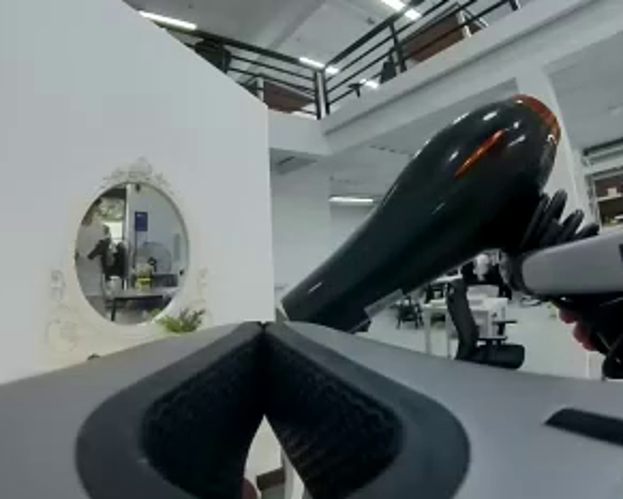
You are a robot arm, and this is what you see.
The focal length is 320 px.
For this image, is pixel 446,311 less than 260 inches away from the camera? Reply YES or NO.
YES
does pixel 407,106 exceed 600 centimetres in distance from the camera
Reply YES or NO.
NO
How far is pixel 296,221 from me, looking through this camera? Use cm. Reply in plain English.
The camera is separated from pixel 296,221 by 477.5 centimetres.
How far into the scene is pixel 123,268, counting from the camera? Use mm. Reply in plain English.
The range from the camera to pixel 123,268 is 1159 millimetres.
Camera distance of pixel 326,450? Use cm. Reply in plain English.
The camera sees pixel 326,450 at a depth of 9.1 centimetres.
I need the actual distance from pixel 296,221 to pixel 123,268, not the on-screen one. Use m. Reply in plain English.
Taking depth into account, pixel 296,221 and pixel 123,268 are 3.687 metres apart.
